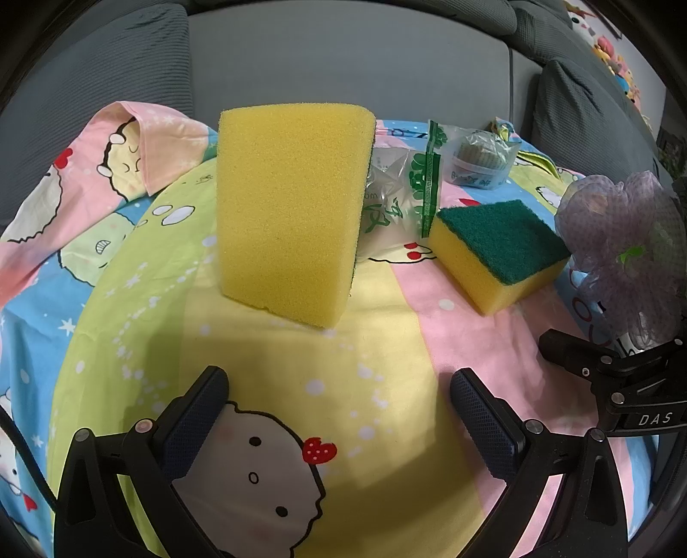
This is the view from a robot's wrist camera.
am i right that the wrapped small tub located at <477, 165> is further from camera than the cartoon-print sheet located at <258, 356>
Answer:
Yes.
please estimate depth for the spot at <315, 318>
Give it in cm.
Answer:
Roughly 12.0 centimetres from the viewpoint.
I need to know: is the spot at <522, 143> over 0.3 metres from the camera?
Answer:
Yes.
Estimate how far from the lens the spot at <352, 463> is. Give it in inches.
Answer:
Estimated at 3.4 inches.
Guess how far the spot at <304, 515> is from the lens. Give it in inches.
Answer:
Roughly 2.8 inches from the viewpoint.
